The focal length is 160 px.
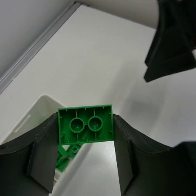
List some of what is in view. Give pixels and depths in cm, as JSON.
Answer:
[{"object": "white rectangular plastic tray", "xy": [23, 123], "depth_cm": 33.0}, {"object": "small green plastic toy brick", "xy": [85, 124], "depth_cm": 14.3}]

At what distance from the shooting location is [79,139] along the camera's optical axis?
145 mm

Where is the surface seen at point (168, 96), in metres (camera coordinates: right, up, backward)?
(0.190, 0.005, -0.434)

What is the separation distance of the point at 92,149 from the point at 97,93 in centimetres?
15.0

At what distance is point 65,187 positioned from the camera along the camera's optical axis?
345 mm

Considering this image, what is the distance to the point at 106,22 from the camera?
56.3 centimetres

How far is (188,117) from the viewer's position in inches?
16.02

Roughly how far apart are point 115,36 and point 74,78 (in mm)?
205

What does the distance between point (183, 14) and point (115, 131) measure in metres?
0.168

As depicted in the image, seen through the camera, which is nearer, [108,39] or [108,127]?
[108,127]

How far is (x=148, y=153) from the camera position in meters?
0.057

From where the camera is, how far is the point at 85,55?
0.501 metres

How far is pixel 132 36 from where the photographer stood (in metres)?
0.529

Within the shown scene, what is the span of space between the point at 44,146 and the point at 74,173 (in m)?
0.295

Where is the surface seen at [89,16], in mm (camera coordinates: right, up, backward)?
(-32, 299, -581)

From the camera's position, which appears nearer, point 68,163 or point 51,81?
point 68,163

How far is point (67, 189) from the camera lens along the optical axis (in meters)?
0.343

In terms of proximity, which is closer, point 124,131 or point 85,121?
point 124,131
